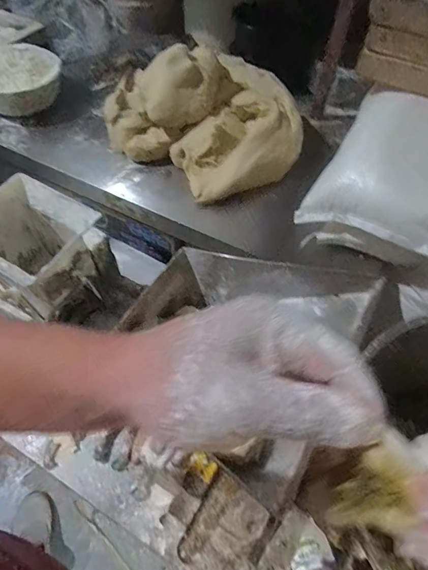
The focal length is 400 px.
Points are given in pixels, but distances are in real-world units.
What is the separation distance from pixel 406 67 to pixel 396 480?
2.226 feet

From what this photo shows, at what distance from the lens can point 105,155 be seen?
88.0 centimetres

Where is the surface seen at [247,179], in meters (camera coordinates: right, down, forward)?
(0.065, -0.201, 0.758)

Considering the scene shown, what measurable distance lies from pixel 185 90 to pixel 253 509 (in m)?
0.694

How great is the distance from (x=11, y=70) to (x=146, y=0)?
1.746 feet

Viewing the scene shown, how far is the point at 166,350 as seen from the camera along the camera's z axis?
172 millimetres

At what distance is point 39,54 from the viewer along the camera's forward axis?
36.16 inches

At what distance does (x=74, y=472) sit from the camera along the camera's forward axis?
2.028ft

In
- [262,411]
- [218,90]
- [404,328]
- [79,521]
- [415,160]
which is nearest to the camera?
[262,411]

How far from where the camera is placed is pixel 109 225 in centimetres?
90.3

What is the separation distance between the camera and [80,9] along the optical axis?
1.132m

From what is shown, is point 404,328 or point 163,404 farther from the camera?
point 404,328

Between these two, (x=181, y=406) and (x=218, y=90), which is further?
(x=218, y=90)

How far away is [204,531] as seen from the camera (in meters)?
0.410

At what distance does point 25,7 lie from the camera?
135.9 cm

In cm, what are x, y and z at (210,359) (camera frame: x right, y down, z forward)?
(-0.1, 3.1, 16.4)

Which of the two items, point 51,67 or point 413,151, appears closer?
point 413,151

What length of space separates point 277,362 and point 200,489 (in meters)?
0.313

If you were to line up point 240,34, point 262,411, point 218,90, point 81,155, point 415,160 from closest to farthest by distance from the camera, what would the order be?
point 262,411 < point 415,160 < point 218,90 < point 81,155 < point 240,34

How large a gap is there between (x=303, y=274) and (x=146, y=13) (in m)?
1.172

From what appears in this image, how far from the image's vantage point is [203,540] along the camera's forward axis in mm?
407

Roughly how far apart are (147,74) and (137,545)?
120.8 centimetres

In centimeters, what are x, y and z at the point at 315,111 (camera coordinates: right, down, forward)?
(24.7, -42.1, 96.2)
